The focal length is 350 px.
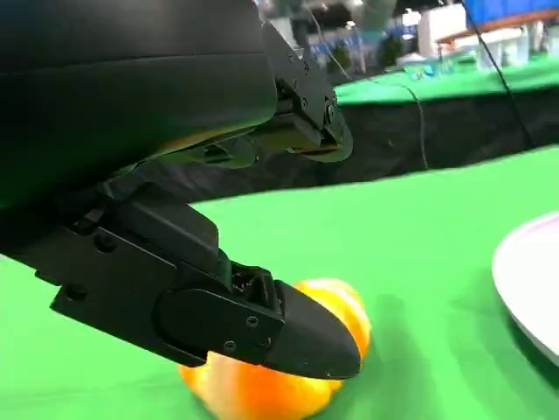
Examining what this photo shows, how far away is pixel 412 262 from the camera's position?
0.275 meters

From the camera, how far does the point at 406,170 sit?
78.7cm

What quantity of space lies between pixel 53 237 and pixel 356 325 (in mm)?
151

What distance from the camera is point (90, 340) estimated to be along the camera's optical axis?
0.270 meters

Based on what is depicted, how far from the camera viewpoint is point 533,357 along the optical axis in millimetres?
172

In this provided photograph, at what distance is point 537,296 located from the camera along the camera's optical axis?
196mm

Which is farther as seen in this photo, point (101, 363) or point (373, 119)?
point (373, 119)

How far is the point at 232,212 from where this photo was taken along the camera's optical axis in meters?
0.486

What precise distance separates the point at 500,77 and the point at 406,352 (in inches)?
28.79

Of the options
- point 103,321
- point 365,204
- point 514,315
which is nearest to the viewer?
point 103,321

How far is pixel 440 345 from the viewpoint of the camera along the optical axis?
0.192 m

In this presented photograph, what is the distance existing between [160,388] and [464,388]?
16.9 centimetres

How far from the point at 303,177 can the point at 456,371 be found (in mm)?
672

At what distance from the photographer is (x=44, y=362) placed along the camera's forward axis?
0.256m

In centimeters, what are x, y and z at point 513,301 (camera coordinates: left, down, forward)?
(-12.1, 4.8, 18.0)

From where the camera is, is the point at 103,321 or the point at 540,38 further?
the point at 540,38

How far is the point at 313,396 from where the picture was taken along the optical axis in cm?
15.3

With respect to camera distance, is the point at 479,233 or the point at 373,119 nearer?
the point at 479,233

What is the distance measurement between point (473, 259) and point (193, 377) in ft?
0.708

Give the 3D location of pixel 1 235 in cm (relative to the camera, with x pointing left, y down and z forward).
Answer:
(5.9, 0.5, 7.1)

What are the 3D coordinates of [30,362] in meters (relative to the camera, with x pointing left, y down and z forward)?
(0.194, 0.116, 0.259)

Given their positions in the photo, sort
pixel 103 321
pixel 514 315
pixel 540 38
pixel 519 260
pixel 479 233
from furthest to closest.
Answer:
pixel 540 38 → pixel 479 233 → pixel 519 260 → pixel 514 315 → pixel 103 321

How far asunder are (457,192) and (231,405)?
0.334 meters
